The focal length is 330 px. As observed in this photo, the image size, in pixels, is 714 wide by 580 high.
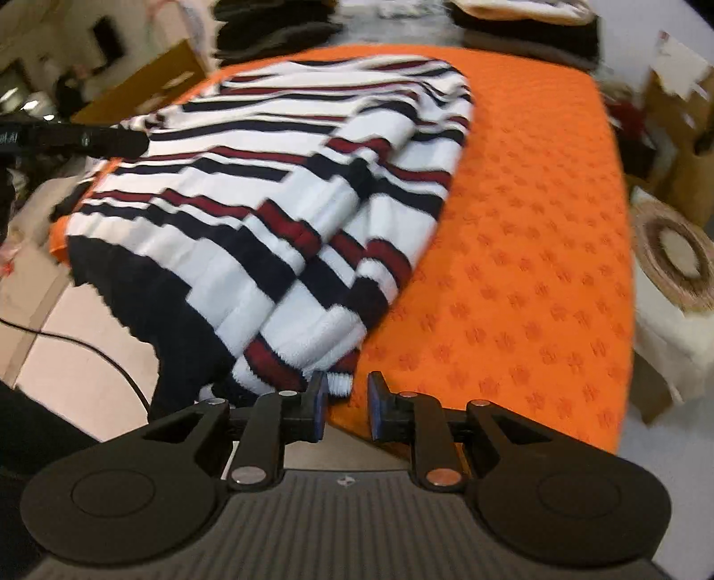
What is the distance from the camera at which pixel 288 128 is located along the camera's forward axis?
0.331 metres

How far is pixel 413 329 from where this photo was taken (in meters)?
0.186

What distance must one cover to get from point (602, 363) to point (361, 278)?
0.151 m

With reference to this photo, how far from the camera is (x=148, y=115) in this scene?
18.20 inches

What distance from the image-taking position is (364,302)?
0.559 ft

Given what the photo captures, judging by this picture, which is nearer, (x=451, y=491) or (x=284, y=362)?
(x=451, y=491)

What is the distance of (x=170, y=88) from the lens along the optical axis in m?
0.682

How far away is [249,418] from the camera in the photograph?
0.275 feet

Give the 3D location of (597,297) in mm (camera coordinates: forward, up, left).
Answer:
(170, 1, -160)

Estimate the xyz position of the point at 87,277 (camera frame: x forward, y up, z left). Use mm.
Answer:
(343, 30, 349)

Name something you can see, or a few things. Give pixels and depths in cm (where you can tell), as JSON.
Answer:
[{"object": "sleeve cuff", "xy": [340, 383], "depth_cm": 17.0}, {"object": "cushioned stool", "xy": [674, 277]}, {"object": "sweater", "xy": [286, 179]}]

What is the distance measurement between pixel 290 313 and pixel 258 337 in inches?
0.88

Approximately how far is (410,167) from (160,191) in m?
0.267

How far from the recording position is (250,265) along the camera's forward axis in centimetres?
19.2

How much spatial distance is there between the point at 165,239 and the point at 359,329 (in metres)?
0.201

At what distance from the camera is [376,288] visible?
17.3 centimetres

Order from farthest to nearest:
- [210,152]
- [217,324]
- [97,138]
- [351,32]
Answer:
[351,32] > [210,152] > [217,324] > [97,138]

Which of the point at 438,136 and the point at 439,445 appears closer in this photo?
the point at 439,445
